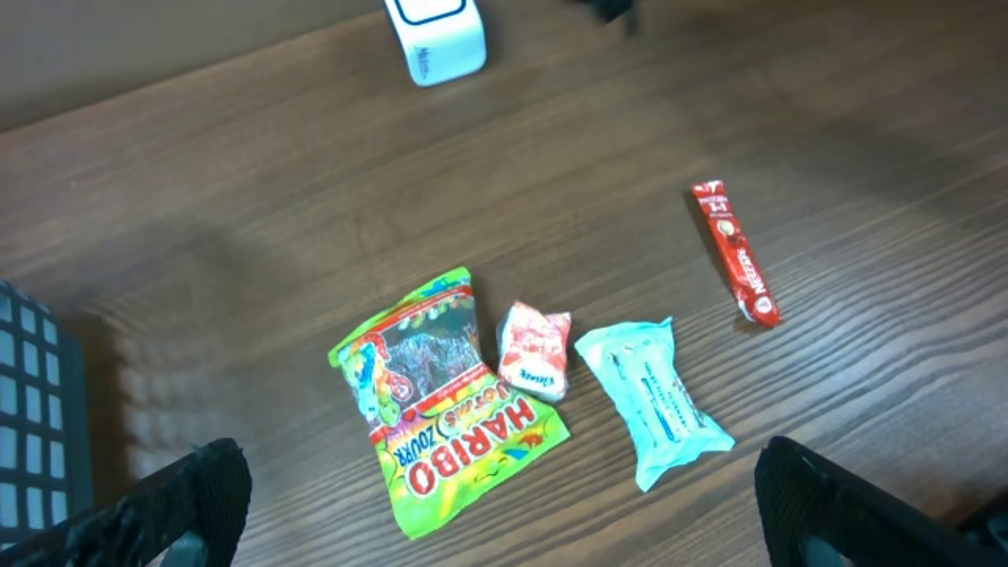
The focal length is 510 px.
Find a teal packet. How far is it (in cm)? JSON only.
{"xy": [627, 348], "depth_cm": 40.3}
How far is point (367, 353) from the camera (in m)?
0.40
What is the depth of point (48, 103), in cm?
56.3
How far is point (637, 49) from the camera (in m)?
0.59
